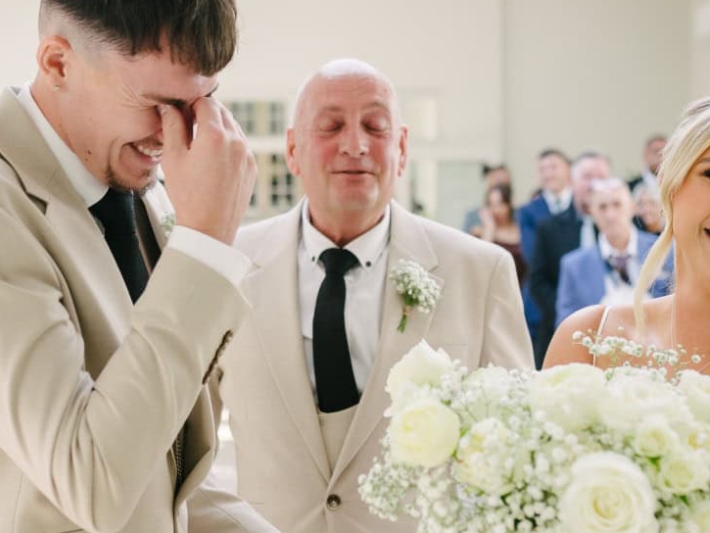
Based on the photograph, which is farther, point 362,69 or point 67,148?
point 362,69

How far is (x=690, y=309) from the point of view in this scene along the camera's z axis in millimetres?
2325

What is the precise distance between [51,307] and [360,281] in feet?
4.24

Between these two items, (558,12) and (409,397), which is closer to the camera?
(409,397)

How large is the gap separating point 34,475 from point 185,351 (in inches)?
9.3

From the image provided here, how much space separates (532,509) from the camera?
1.55m

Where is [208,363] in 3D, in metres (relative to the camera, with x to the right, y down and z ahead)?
(-0.18, 0.12, 1.52)

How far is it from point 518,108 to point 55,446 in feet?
49.6

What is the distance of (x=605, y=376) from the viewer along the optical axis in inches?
68.6

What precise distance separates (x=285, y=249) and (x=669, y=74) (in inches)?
566

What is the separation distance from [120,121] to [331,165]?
3.62 ft

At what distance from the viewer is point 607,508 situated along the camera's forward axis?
4.87 feet

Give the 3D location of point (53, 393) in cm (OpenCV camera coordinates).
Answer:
(-36, 15, 144)

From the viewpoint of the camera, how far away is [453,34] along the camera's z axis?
16.0 meters

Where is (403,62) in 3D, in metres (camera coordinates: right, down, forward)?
(0.64, -2.66, 15.98)

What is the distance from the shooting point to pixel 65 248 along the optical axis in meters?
1.60

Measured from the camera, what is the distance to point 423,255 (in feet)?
8.83

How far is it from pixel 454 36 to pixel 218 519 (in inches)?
566

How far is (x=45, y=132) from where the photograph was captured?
66.1 inches

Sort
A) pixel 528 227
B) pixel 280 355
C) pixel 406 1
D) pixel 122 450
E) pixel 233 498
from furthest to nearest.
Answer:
pixel 406 1
pixel 528 227
pixel 280 355
pixel 233 498
pixel 122 450

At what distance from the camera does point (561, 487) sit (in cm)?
154

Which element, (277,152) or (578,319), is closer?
(578,319)

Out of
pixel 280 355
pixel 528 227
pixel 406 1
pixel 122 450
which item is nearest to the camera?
pixel 122 450
